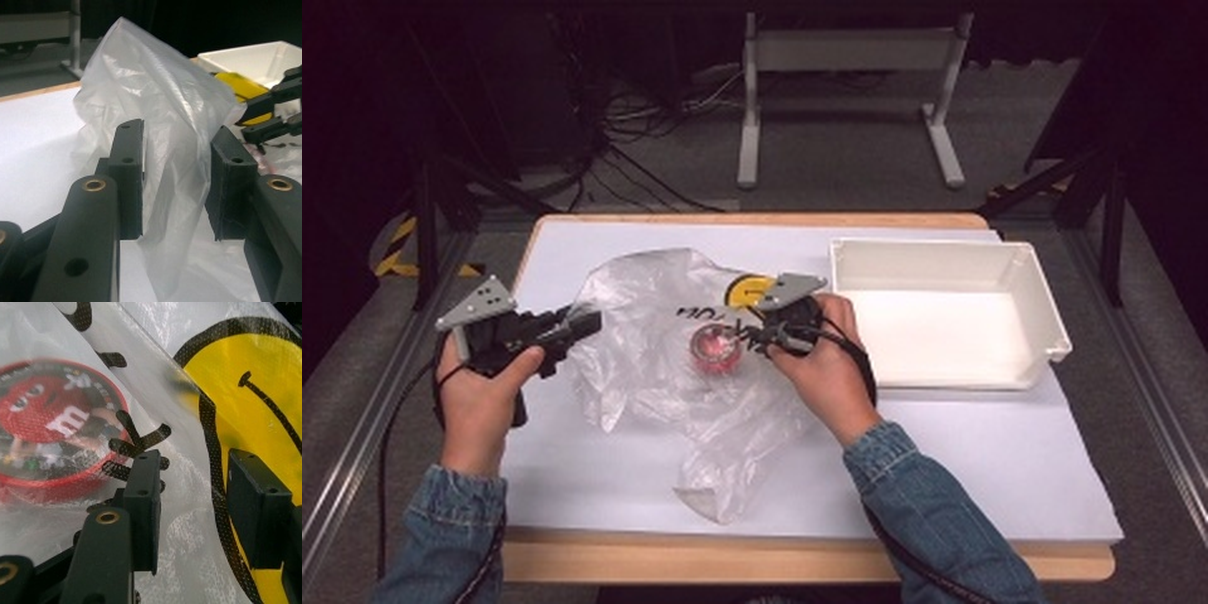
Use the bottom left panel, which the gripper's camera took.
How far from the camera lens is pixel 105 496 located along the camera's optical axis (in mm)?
175

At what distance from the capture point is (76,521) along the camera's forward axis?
0.544 feet

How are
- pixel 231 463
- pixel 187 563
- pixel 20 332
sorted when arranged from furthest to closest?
pixel 20 332 > pixel 187 563 > pixel 231 463

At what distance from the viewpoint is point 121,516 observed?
0.235ft

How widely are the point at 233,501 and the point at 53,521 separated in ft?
0.368

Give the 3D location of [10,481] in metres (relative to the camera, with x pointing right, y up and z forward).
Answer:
(-0.082, -0.017, 0.167)

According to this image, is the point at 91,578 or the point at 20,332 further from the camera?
the point at 20,332

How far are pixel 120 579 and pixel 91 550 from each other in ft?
0.036

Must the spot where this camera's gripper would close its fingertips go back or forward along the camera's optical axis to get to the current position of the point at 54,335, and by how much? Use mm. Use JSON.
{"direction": "forward", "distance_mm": 129}

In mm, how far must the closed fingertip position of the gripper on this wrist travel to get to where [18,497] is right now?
111

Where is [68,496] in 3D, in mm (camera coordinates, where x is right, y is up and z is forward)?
(-50, -26, 170)

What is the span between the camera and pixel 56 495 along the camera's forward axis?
169 millimetres

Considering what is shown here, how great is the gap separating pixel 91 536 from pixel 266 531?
1.85 inches

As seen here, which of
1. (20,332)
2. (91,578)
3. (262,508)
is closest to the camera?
(91,578)

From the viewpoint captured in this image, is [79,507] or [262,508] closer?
[262,508]

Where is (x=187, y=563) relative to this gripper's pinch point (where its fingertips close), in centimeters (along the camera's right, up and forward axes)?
(0.5, -5.9, 5.1)

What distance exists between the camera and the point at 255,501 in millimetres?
75

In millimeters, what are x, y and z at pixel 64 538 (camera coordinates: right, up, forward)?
(-48, -48, 156)

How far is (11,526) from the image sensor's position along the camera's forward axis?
6.10 inches

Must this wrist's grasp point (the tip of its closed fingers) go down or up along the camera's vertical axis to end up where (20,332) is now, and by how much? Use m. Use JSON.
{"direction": "up", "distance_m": 0.108}

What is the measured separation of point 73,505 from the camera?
0.170 metres

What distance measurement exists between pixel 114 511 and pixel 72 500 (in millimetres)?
105

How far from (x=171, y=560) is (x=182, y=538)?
0.59 inches

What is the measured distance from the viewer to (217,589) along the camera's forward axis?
15.7cm

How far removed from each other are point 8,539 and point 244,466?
12.7 centimetres

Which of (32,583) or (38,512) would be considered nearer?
(32,583)

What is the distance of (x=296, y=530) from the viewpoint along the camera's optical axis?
0.215 ft
